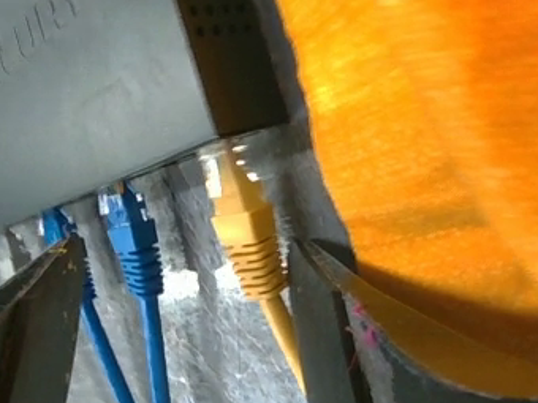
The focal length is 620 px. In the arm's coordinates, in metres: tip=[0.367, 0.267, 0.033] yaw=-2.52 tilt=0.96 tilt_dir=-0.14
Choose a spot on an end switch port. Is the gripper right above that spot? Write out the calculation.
End switch port: at (219, 136)
Going straight down, the gripper lands at: (252, 235)
Error right in the picture ≈ 0.011 m (measured parallel to the ground, though from here the point appears left of the landing spot)
Error up in the picture ≈ 0.033 m
Picture right, in the arm's axes = (cos(yaw), sin(yaw)) = (cos(-2.52), sin(-2.52)) = (-0.813, -0.582)
Picture up, in the arm's axes = (-sin(yaw), cos(yaw)) = (0.582, -0.813)
Move = error right · picture right + error up · picture up = 0.011 · (-0.813, -0.582) + 0.033 · (0.582, -0.813) = (0.010, -0.033) m
New position = tip + move = (0.367, 0.267) + (0.010, -0.033) = (0.377, 0.234) m
Length of the move = √(0.010² + (-0.033)²) = 0.034 m
Lined up (within 0.02 m)? 0.034 ≥ 0.02, so no
